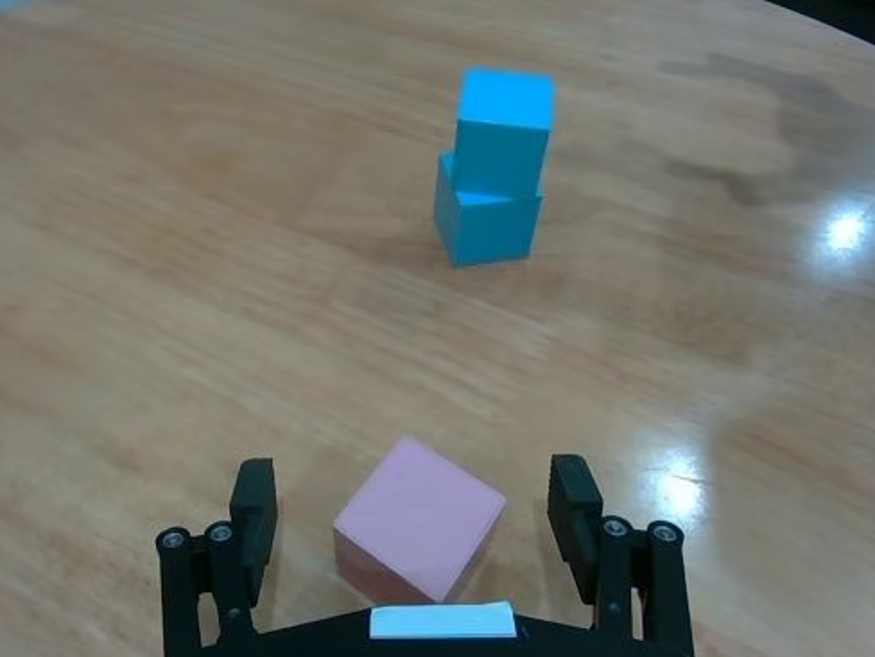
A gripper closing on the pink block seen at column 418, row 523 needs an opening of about 31 mm.
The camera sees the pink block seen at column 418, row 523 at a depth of 163 mm.
